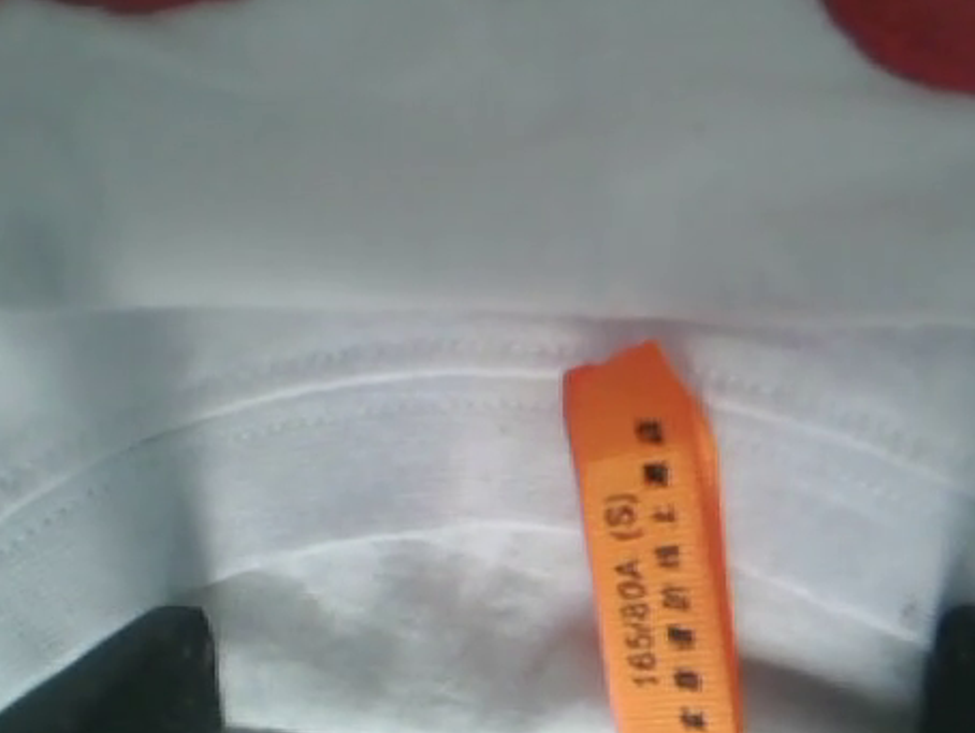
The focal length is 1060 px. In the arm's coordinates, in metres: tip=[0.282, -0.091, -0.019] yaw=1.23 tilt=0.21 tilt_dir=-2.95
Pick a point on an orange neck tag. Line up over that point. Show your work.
Orange neck tag: at (658, 564)
Going straight down, the gripper lands at: (569, 673)
Gap right in the picture ≈ 0.009 m
Gap up in the picture ≈ 0.017 m
Picture right, in the arm's axes = (cos(yaw), sin(yaw)) = (cos(1.23), sin(1.23)) = (0.334, 0.942)
Picture up, in the arm's axes = (-sin(yaw), cos(yaw)) = (-0.942, 0.334)
Move = gap right × picture right + gap up × picture up = 0.009 × (0.334, 0.942) + 0.017 × (-0.942, 0.334) = (-0.013, 0.014) m
Target = tip + move = (0.282, -0.091) + (-0.013, 0.014) = (0.269, -0.077) m
Length of the move = √((-0.013)² + 0.014²) = 0.019 m
Lined up before the move (within 0.02 m)? 0.019 < 0.02, so yes
